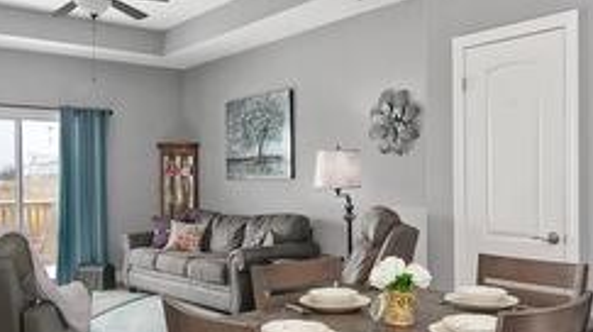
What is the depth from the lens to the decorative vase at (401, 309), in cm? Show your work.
Edges: (398, 290), (398, 327)
Actual size across the view: about 12.6 cm
Size in the image = 327 - 290 = 37 px
Focal length: about 620 px
Depth = focal length * actual size / size in the image = 620 * 12.6 / 37 = 211.1 cm
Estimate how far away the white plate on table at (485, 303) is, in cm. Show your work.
Edges: (443, 301), (518, 303)
Actual size across the view: about 27.8 cm
Size in the image = sqrt((518 - 443)^2 + (303 - 301)^2) = 75 px
Depth = focal length * actual size / size in the image = 620 * 27.8 / 75 = 229.8 cm
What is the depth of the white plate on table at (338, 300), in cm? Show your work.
Edges: (298, 300), (370, 300)
Actual size across the view: about 26.8 cm
Size in the image = 370 - 298 = 72 px
Depth = focal length * actual size / size in the image = 620 * 26.8 / 72 = 230.8 cm
